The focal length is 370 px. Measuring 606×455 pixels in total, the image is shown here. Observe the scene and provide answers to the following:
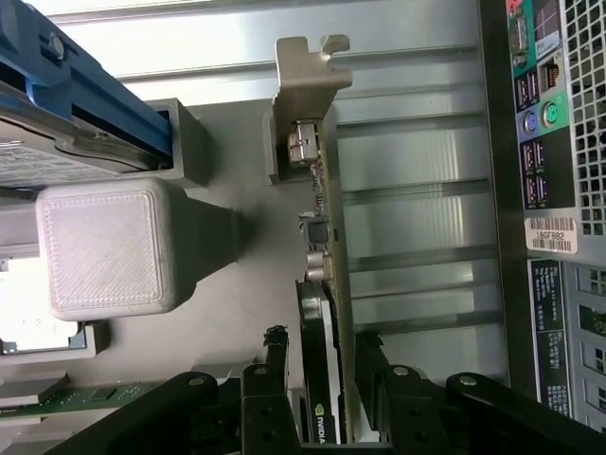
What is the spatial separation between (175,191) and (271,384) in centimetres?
5.7

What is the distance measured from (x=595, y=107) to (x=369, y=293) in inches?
5.44

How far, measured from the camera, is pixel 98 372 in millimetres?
215

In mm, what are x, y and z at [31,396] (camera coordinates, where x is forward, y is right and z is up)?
(190, -139, -85)

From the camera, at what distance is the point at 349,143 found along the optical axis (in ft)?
0.721

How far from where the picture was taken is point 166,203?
7.7cm

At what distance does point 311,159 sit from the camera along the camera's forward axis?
140 millimetres

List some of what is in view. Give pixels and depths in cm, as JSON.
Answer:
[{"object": "grey printed block", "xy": [104, 246], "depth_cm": 7.5}, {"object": "gpu", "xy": [327, 284], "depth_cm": 14.8}]

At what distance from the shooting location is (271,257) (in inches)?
8.52

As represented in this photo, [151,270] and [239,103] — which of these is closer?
[151,270]

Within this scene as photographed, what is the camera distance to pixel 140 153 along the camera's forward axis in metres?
0.156

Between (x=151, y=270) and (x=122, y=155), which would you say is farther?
(x=122, y=155)

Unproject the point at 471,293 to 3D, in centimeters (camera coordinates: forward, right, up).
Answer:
(22.0, 10.0, -3.6)

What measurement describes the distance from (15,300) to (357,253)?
0.622 ft

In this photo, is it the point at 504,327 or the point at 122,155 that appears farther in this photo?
the point at 504,327

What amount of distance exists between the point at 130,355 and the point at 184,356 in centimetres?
3.1

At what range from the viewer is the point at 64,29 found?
0.715 ft

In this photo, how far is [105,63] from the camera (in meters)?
0.218
